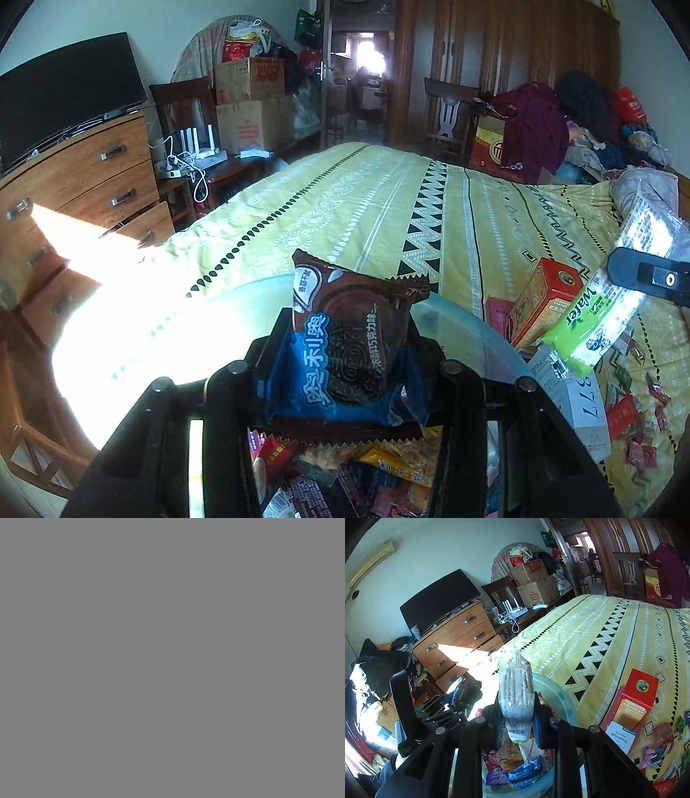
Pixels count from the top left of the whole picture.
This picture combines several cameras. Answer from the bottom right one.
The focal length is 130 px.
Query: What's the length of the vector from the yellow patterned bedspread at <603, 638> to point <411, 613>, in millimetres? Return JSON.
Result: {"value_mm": 1598}
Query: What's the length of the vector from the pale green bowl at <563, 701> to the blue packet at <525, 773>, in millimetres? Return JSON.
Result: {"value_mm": 166}
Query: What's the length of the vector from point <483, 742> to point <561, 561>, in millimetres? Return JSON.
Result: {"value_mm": 2321}
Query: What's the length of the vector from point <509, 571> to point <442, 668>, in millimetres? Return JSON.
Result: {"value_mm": 1463}
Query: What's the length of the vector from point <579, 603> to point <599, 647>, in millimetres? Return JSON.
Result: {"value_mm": 588}
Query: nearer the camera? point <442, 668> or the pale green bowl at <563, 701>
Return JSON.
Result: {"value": "pale green bowl at <563, 701>"}
